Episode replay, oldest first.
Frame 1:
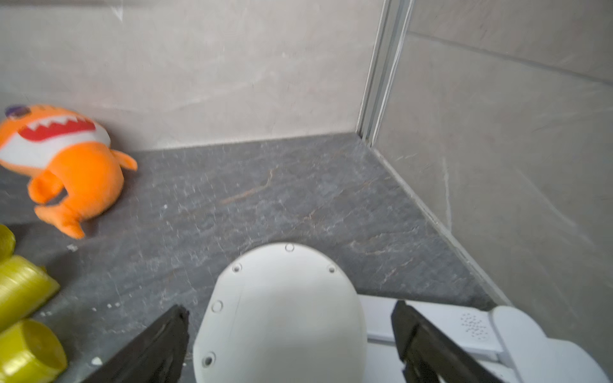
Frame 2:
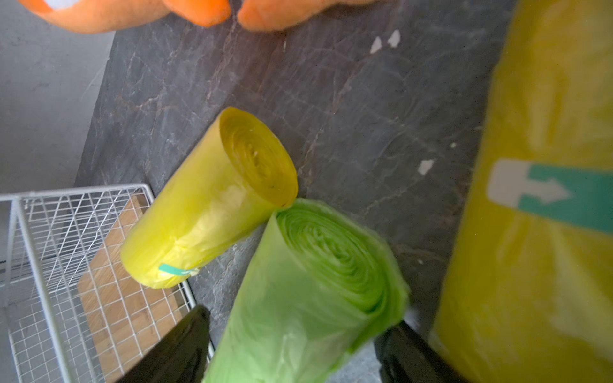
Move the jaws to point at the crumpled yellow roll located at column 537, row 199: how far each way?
right 52 millimetres and up 66 millimetres
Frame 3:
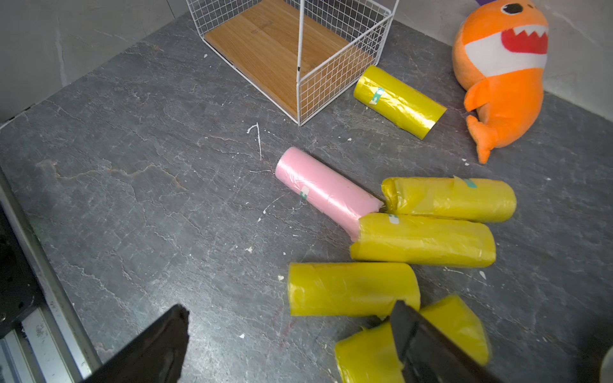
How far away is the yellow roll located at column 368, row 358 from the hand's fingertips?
152 millimetres
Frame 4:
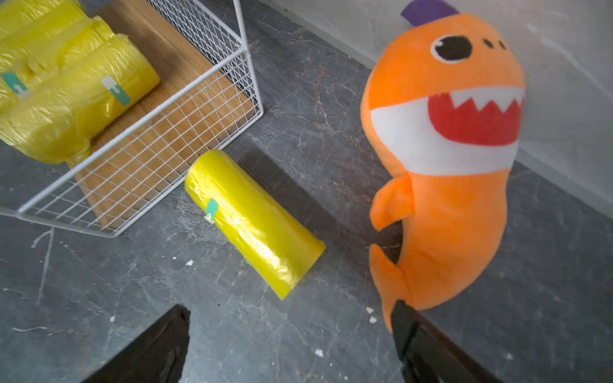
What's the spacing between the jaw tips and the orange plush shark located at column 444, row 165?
134 millimetres
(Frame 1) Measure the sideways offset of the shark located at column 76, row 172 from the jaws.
left 287 millimetres
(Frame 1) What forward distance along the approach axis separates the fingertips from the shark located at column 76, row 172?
195 millimetres
